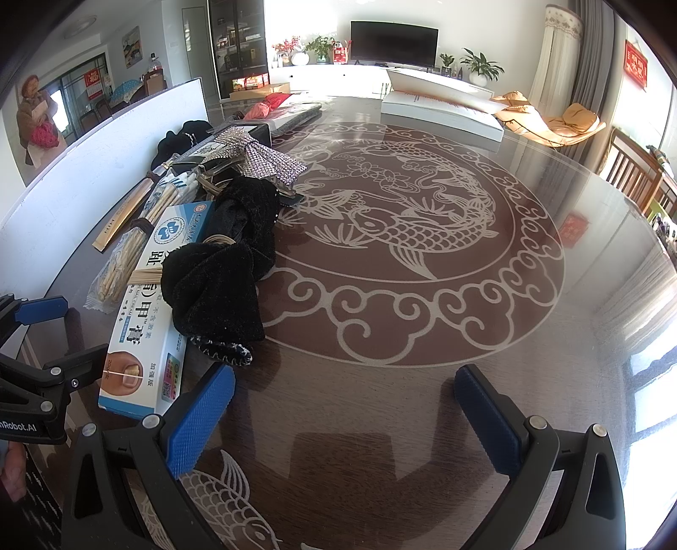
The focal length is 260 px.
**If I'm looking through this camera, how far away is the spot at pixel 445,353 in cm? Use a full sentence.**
The camera is separated from the spot at pixel 445,353 by 12.0 cm.

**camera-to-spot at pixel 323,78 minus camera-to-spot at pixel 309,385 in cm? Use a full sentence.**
The spot at pixel 323,78 sits deeper in the scene than the spot at pixel 309,385, by 205.0 cm.

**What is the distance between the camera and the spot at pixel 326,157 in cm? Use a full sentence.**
In this image, the depth of the spot at pixel 326,157 is roughly 23.9 cm.

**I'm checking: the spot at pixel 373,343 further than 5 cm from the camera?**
yes

